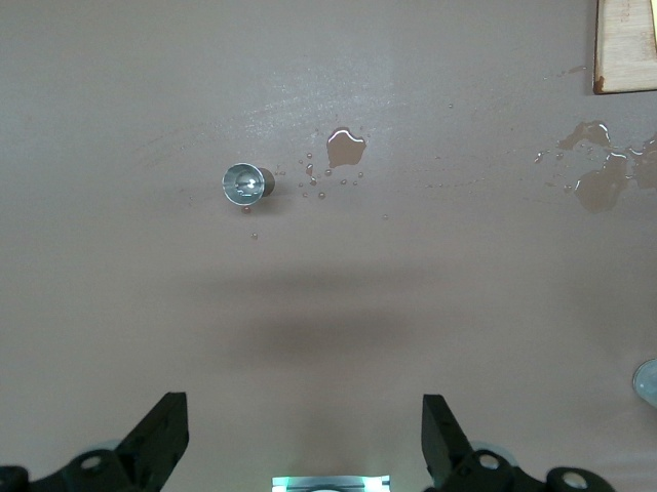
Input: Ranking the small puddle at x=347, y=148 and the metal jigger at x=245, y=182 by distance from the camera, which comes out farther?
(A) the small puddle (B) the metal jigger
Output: A
